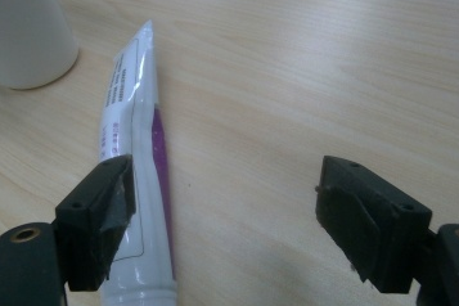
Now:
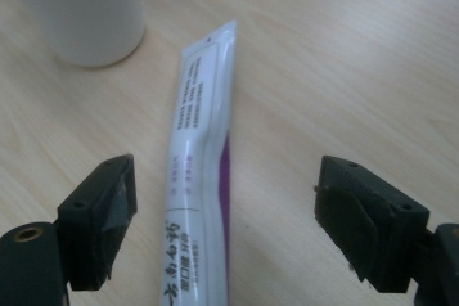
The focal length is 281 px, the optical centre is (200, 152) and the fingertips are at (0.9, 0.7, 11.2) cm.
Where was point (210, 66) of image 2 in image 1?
[131, 55]
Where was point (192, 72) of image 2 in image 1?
[117, 65]
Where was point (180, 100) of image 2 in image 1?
[108, 87]
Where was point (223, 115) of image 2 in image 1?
[147, 88]
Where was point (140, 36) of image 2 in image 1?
[75, 56]
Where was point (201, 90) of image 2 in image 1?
[124, 74]
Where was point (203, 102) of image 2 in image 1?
[127, 81]
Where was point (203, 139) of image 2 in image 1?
[129, 110]
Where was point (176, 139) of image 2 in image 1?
[104, 115]
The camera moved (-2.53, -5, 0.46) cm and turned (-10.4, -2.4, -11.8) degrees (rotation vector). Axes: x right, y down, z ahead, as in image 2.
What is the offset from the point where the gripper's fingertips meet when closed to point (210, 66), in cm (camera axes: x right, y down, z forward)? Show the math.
Same point in image 1: (131, 55)
Lens distortion: small
With the camera's turn undone = (131, 55) rotated by (10.4, 2.4, 11.8) degrees = (166, -18)
Parallax in y = -18 - 66 = -84 px
Pixels from centre = -18 - 152 = -170 px
Depth = (focal length · move down - pixels from centre · move ahead) / parallax = (281 · (-5) - (-170) · 0.46) / (-84) = (-1405 - (-78.2)) / (-84) = -1326.8 / (-84) = 15.8 cm
Right of the camera = (x - centre x) · depth / focal length = (210 - 200) · 15.8 / 281 = 0.6 cm
Down from the camera = (y - centre y) · depth / focal length = (66 - 152) · 15.8 / 281 = -4.8 cm
From the fingertips = (right, down, depth) - fingertips = (0.6, -4.8, 15.8) - (0.9, 0.7, 11.2) = (-0.3, -5.5, 4.6) cm
Between the fingers? no
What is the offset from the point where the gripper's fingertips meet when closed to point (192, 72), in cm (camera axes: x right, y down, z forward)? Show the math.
Same point in image 1: (117, 65)
Lens distortion: small
With the camera's turn undone = (117, 65) rotated by (10.4, 2.4, 11.8) degrees = (150, -9)
Parallax in y = -9 - 72 = -81 px
Pixels from centre = -9 - 152 = -161 px
Depth = (focal length · move down - pixels from centre · move ahead) / parallax = (281 · (-5) - (-161) · 0.46) / (-81) = (-1405 - (-74.06)) / (-81) = -1330.94 / (-81) = 16.4 cm
Right of the camera = (x - centre x) · depth / focal length = (192 - 200) · 16.4 / 281 = -0.5 cm
Down from the camera = (y - centre y) · depth / focal length = (72 - 152) · 16.4 / 281 = -4.7 cm
From the fingertips = (right, down, depth) - fingertips = (-0.5, -4.7, 16.4) - (0.9, 0.7, 11.2) = (-1.4, -5.4, 5.2) cm
Between the fingers? no
